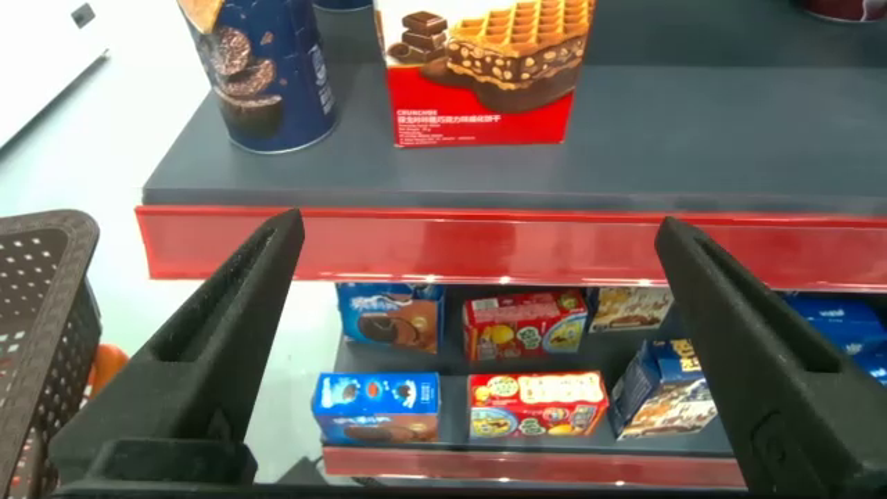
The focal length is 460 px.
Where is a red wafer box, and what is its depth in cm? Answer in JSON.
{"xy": [534, 404], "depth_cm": 49.2}
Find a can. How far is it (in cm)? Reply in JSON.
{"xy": [257, 35], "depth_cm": 20.8}
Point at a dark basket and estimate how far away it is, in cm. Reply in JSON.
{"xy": [50, 330], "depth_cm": 24.7}
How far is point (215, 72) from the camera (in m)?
0.23
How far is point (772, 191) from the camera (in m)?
0.23
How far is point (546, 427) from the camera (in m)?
0.52
